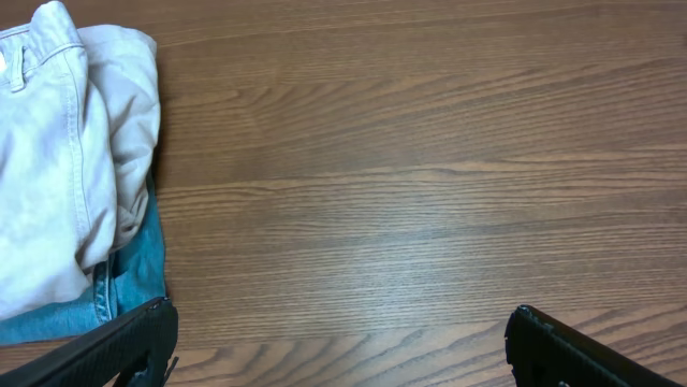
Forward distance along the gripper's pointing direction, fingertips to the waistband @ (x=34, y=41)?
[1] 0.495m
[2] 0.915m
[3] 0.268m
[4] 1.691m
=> 3
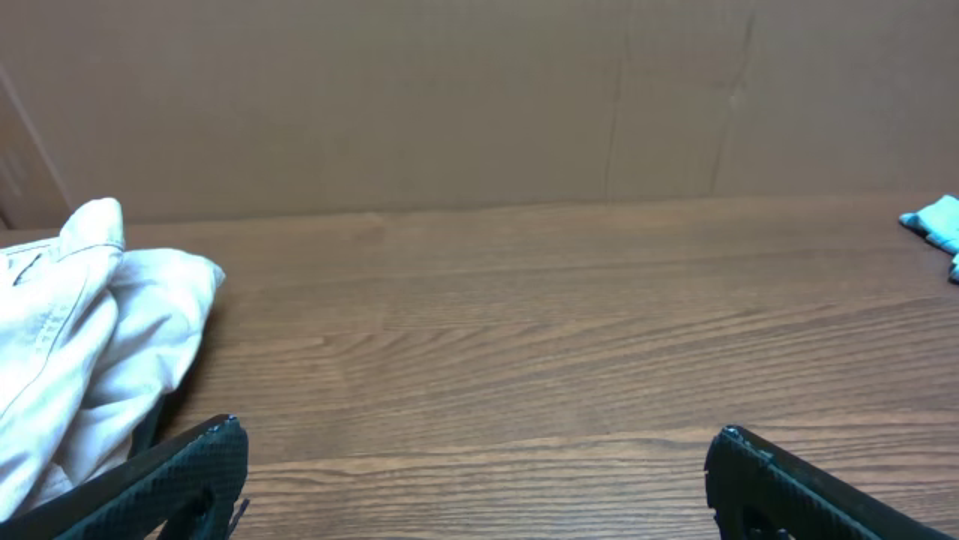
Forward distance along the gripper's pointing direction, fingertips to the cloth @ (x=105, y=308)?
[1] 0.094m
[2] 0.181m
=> 2
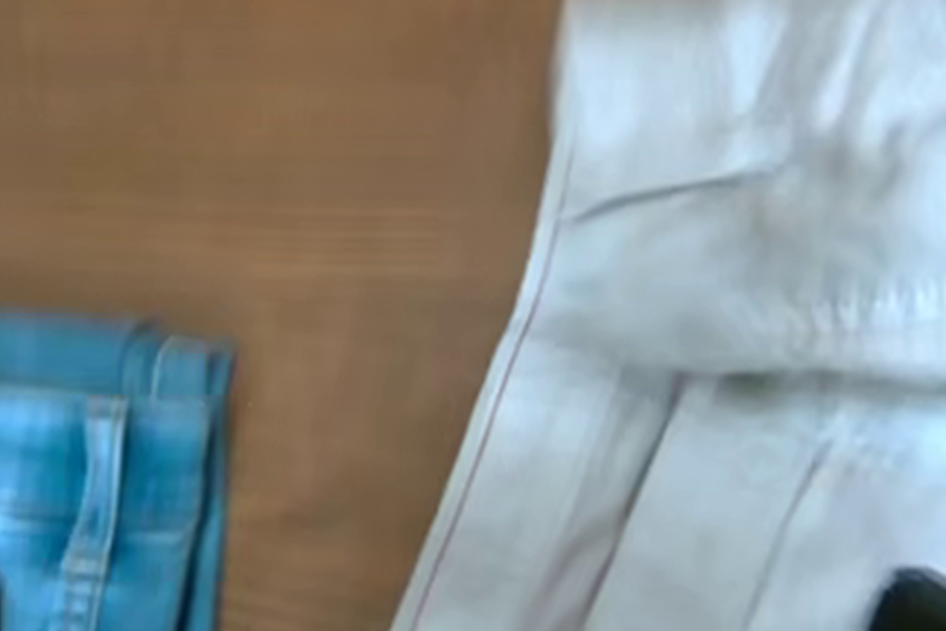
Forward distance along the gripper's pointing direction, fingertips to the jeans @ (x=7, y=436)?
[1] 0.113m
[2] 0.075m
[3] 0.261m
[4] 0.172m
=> 4
